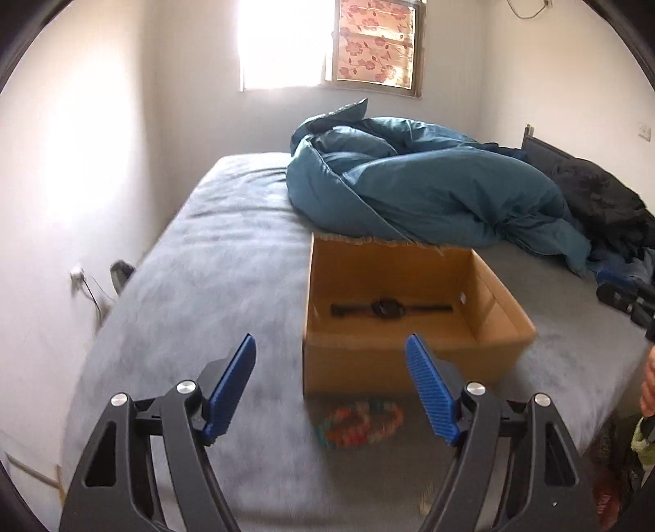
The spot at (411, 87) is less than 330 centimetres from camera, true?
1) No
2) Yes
2)
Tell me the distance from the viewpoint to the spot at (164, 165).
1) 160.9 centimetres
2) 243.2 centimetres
1)
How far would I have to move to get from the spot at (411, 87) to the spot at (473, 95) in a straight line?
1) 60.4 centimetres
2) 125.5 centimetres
1)
